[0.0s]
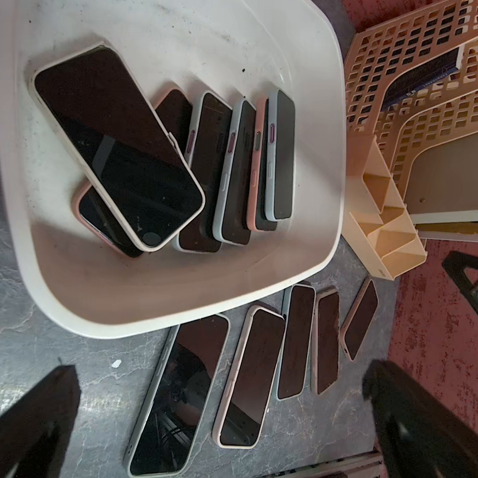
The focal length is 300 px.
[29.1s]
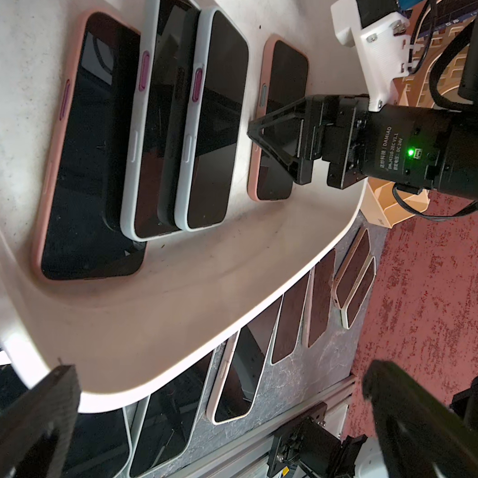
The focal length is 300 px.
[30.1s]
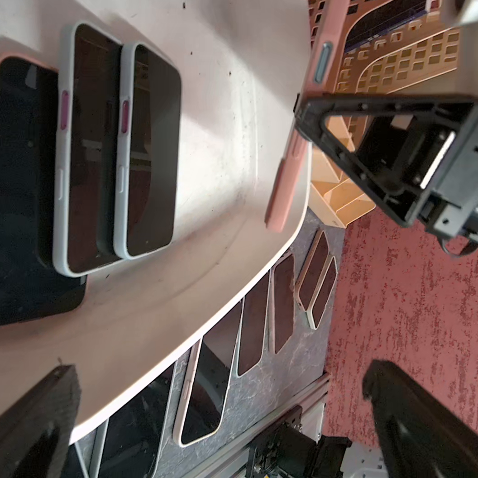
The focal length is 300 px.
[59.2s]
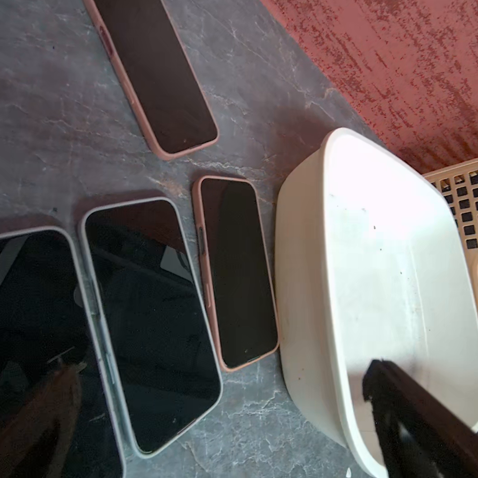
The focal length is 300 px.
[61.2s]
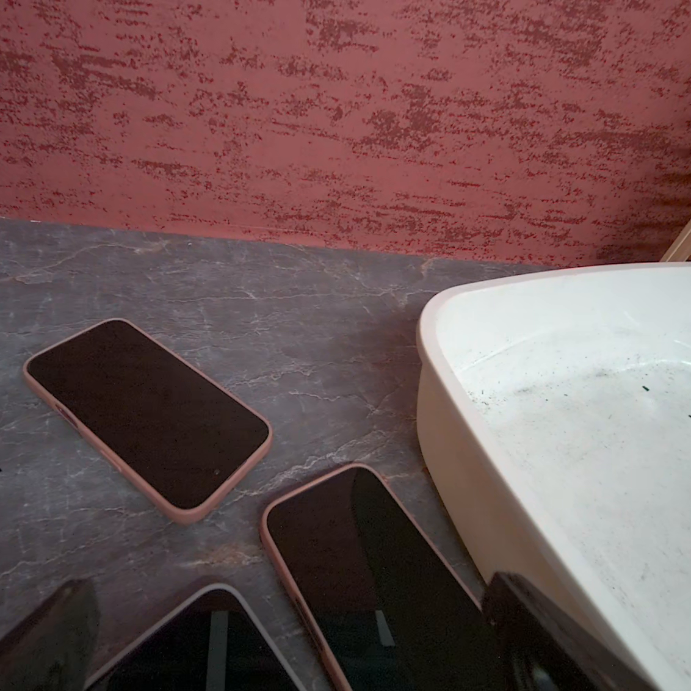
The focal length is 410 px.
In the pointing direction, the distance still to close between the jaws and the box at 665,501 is 4.9 inches.
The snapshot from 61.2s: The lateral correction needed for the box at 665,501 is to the right.
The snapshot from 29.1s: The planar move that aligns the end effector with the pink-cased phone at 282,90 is 2.3 inches to the right and 1.8 inches up.
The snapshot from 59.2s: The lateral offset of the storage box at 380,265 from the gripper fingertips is 9.0 inches to the right.
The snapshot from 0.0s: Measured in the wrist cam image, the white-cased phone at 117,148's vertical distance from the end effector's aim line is 0.7 inches up.
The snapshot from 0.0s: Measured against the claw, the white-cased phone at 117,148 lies left.
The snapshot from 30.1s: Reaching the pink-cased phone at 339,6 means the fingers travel 2.5 inches to the right, 4.1 inches up and 5.4 inches forward.
